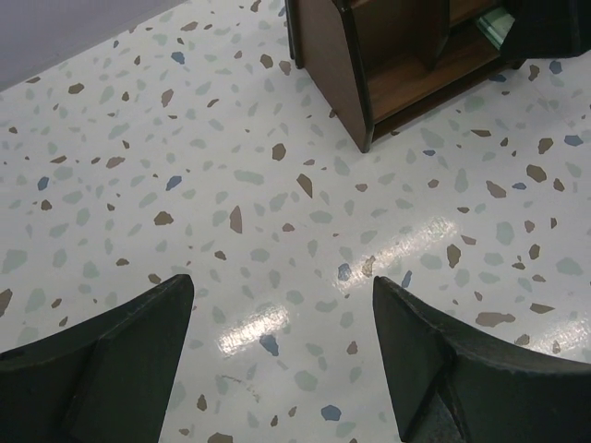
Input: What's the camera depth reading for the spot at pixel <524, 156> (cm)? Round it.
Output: approximately 33 cm
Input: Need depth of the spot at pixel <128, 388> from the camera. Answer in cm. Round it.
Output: approximately 9 cm
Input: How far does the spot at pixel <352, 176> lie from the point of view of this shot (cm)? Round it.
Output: approximately 34 cm
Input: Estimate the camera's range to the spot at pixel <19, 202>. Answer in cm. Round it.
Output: approximately 37 cm
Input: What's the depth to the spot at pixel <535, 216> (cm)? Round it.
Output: approximately 32 cm
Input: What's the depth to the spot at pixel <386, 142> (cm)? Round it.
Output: approximately 35 cm
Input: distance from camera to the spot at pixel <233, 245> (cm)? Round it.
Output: approximately 34 cm
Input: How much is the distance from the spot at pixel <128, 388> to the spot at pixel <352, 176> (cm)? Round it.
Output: approximately 28 cm
